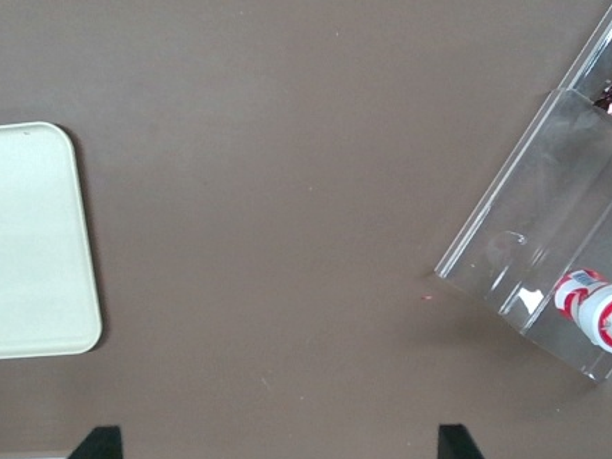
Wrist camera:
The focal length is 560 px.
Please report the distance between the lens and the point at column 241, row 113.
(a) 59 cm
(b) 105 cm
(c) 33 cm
a
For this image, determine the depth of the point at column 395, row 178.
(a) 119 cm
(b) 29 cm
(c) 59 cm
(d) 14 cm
c
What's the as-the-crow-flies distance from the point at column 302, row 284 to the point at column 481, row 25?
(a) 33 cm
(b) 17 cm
a
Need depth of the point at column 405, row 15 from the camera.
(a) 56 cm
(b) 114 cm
a
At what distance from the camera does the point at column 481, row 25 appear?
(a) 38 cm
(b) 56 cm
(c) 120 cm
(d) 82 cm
b
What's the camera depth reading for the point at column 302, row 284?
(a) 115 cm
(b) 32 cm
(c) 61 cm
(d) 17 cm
c
